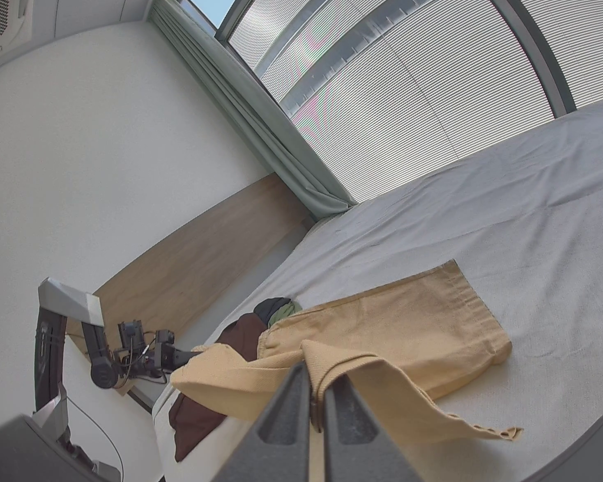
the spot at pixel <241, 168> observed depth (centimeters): 136.4
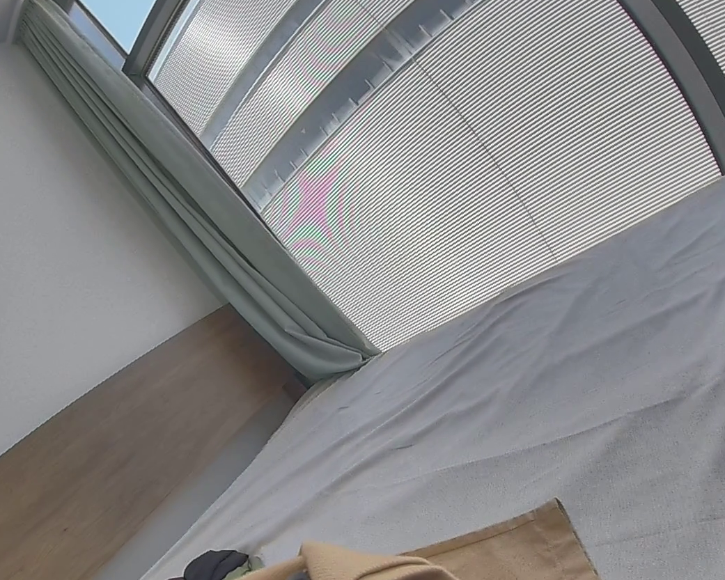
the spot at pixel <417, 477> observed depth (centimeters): 45.3
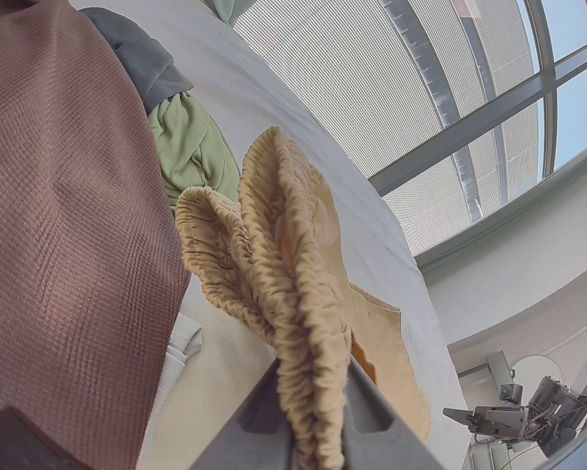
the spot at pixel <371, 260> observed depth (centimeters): 51.6
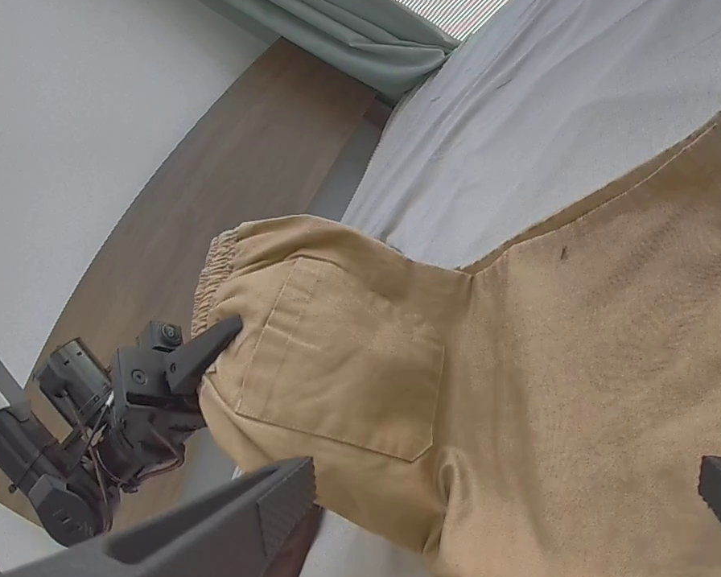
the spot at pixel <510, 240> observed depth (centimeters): 31.8
